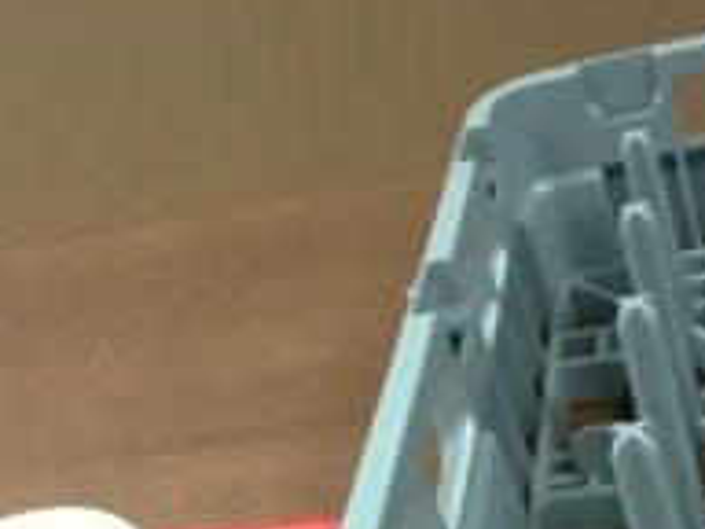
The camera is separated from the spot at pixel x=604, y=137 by 0.441m.
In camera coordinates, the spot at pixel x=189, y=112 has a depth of 0.670m.
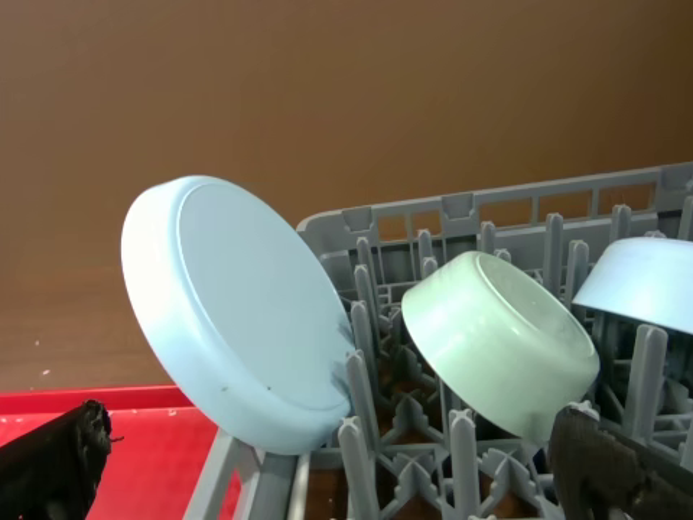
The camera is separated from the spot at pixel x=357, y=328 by 0.321m.
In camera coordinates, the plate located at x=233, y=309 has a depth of 0.231m.
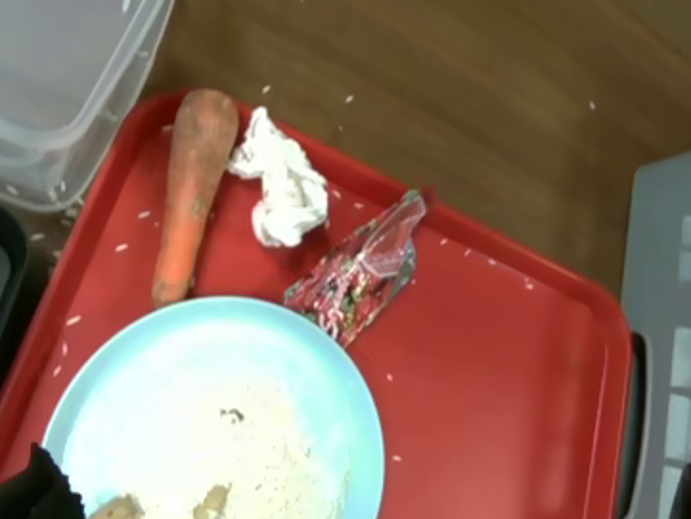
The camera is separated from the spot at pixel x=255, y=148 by 0.376m.
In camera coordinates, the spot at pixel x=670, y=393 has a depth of 0.438m.
